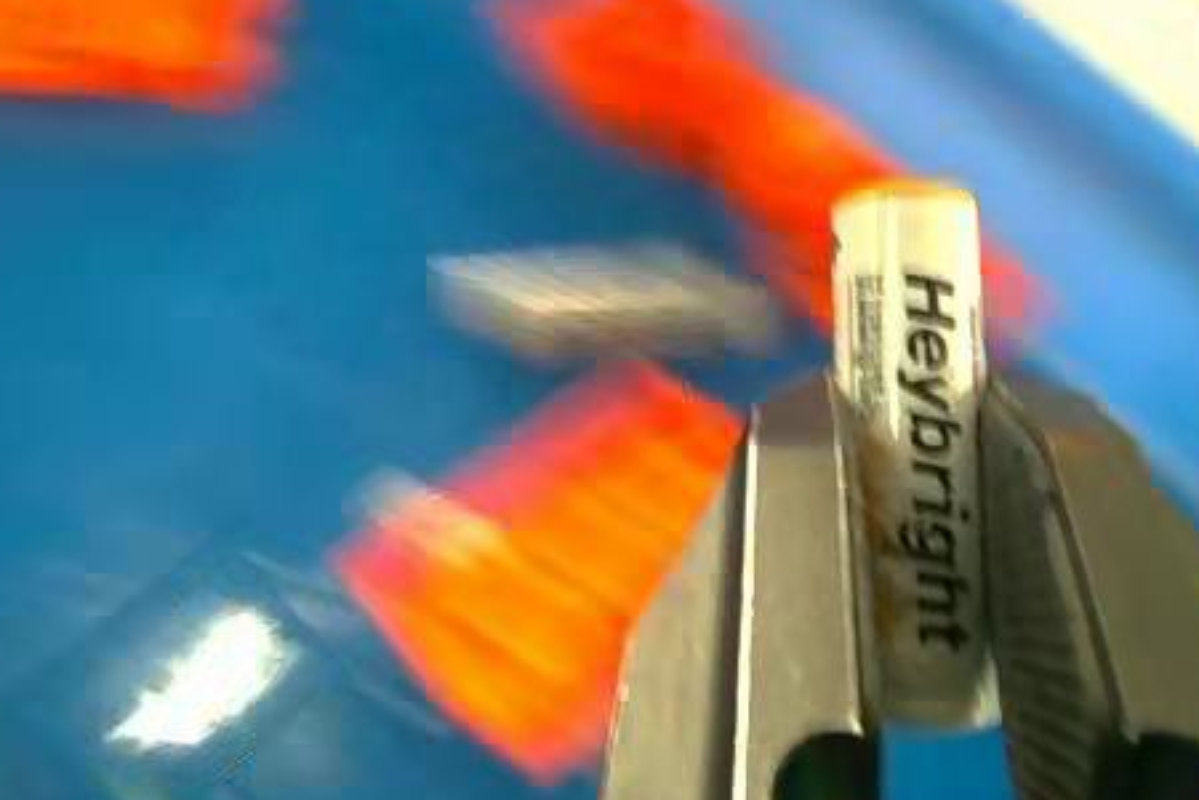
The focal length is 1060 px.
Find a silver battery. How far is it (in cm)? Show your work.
Position in the image: (563, 302)
Endpoints: (438, 304), (771, 298)
Apparent span = sqrt((771 - 438)**2 + (304 - 298)**2) = 333 px
True span ~ 6.0 cm
Depth = focal length * true span / apparent span = 1060 * 6.0 / 333 = 19.1 cm
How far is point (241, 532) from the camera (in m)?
0.17
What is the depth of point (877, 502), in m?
0.09
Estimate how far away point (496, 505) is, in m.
0.16
